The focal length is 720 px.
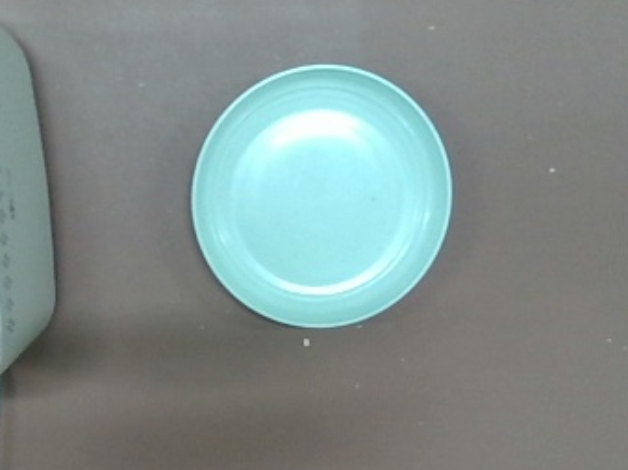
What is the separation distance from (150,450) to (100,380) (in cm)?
7.5

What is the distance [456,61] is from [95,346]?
1.194ft

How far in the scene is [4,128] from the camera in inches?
17.19

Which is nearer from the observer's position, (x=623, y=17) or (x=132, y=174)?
(x=132, y=174)

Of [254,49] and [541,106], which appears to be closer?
[254,49]

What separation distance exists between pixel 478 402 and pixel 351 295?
15.2cm

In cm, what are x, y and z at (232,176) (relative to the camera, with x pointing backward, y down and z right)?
(-56.2, -4.4, -6.4)

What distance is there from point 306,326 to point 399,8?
0.837 ft

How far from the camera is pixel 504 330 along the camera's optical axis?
2.027 feet

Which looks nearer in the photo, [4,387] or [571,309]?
[4,387]

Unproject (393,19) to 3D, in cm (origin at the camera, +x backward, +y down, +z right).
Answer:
(-57.8, -16.2, 5.8)

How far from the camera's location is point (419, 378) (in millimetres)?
612

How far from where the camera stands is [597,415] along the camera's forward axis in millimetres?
638

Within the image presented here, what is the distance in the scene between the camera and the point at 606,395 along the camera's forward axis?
0.638 meters

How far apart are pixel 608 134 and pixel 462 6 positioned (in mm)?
156

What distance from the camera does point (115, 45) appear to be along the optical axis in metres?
0.549

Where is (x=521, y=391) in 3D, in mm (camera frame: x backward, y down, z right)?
(-626, 135, 177)

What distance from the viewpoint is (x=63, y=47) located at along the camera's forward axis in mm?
543

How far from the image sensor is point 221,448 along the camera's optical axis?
593 mm

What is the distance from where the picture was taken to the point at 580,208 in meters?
0.616

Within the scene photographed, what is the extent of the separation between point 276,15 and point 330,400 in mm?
310
